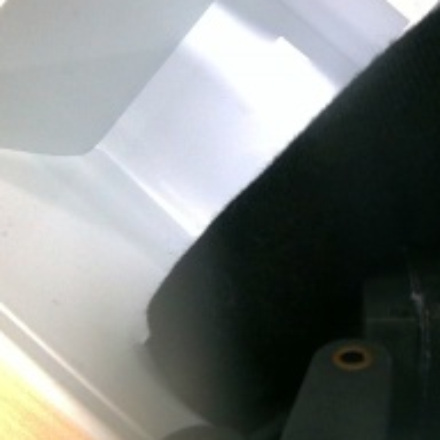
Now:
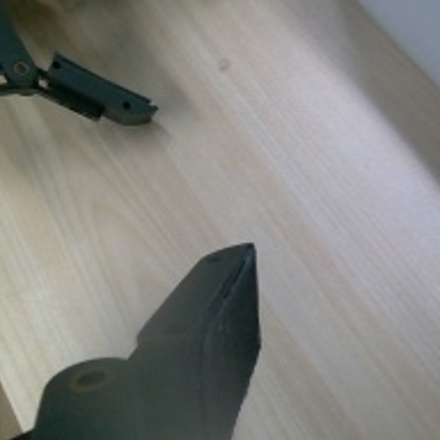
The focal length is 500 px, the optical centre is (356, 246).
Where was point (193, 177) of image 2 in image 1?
out of view
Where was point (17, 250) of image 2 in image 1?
out of view
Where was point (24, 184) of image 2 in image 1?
out of view
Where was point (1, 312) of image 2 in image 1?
out of view
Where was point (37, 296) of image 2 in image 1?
out of view
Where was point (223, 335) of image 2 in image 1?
on the gripper
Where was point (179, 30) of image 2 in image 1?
out of view
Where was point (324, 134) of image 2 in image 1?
out of view
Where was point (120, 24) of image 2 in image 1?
out of view
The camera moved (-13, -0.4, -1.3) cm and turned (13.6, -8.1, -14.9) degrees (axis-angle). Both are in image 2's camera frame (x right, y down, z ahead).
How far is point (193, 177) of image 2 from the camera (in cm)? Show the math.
Same point in image 1: out of view, so can't triangulate
Estimated depth ≈ 20.8 cm
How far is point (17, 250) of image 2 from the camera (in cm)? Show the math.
Same point in image 1: out of view, so can't triangulate
Estimated depth ≈ 21.4 cm
